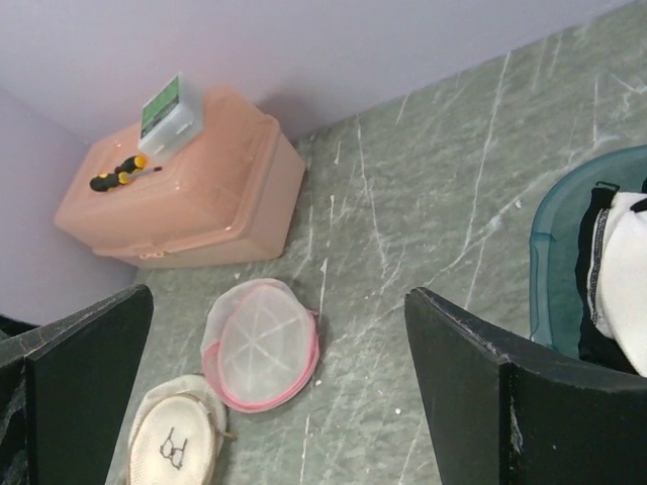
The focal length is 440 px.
how much farther is the spot at 329,69 compared to the spot at 77,331
Report lengths in inches.
Answer: 23.3 inches
Now determine: the spot at 389,217 or the spot at 327,460, which is farther from the camera?
Answer: the spot at 389,217
At what distance from the camera does the spot at 242,360 appear (inches)?
Answer: 22.6 inches
Depth of the spot at 337,432 from the viewer (inches)?
Answer: 19.7 inches
Give me the depth of the spot at 470,210. Report lengths in inches.
Answer: 21.3 inches
how far away is the spot at 329,69 from the spot at 337,432
Report lengths in inches.
Answer: 20.6 inches
